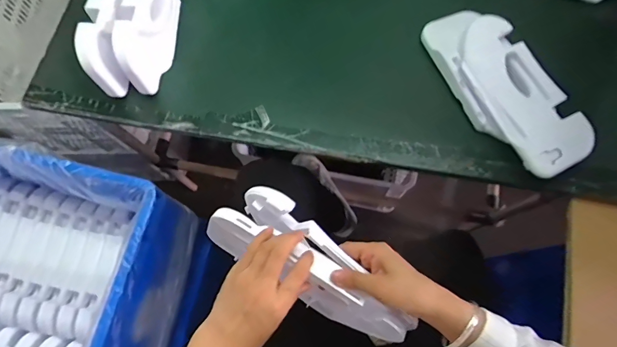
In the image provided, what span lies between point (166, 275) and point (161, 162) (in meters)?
0.469

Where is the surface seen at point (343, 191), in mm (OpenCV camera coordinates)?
(105, 55, 1113)

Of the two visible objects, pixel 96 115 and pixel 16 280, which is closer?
pixel 96 115

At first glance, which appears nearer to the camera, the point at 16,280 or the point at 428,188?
the point at 16,280

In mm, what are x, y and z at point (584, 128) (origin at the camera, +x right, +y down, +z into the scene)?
(393, -65, 528)

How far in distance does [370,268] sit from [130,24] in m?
0.487

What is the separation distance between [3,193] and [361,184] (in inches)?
33.88

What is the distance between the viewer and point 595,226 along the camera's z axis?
0.537 metres

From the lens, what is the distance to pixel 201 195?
4.705 ft

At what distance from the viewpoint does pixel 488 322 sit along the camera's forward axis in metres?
0.393

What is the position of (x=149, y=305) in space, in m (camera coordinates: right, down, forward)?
(-0.298, 0.248, 0.695)

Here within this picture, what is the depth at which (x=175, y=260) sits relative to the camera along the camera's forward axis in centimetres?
76.1

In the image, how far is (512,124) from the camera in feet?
1.856

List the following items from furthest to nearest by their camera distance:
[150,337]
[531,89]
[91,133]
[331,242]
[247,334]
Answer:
[91,133] → [150,337] → [531,89] → [331,242] → [247,334]

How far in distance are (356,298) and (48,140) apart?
3.426 feet

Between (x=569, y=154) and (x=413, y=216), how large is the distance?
674 mm

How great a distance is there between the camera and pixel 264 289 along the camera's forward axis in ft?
1.212

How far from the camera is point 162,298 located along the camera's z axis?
2.406ft

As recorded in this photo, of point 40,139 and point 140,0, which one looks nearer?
point 140,0

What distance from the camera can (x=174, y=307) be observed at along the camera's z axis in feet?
2.536

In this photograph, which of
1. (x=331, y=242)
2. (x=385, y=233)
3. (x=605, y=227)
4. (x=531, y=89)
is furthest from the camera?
(x=385, y=233)

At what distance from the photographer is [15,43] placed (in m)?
1.069

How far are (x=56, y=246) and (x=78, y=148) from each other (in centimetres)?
47.6
